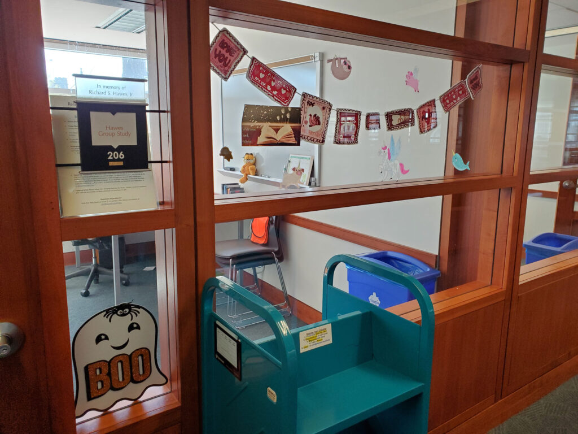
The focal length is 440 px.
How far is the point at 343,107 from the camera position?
5.32 ft

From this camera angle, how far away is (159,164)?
1.16 m

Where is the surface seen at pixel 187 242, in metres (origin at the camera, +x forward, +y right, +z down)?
(1.14, -0.27, 0.07)

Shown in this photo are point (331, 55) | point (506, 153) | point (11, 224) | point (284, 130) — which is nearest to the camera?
point (11, 224)

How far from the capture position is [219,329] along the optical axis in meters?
1.13

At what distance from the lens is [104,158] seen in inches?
40.3

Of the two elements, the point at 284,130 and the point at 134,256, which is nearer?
the point at 134,256

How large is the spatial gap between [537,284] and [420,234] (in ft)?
2.07

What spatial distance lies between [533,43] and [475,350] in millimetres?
1403

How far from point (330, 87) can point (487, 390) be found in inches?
64.2

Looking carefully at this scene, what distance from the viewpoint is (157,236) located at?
3.97 ft

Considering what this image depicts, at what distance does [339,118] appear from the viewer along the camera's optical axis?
1.55 meters

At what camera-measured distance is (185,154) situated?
1.10 m

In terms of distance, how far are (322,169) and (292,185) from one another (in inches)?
12.6

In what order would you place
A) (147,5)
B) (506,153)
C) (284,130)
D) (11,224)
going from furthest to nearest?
(506,153) > (284,130) > (147,5) > (11,224)

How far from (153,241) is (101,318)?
0.24 metres

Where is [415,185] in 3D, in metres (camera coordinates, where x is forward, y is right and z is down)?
(1.72, 0.50, -0.13)

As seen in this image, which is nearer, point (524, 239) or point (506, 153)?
point (506, 153)

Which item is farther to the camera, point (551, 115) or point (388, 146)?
point (551, 115)

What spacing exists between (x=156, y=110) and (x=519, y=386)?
89.5 inches

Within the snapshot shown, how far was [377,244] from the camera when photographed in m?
2.48

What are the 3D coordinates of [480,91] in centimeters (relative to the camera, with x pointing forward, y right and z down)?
(205, 90, -59)

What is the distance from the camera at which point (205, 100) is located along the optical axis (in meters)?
1.10
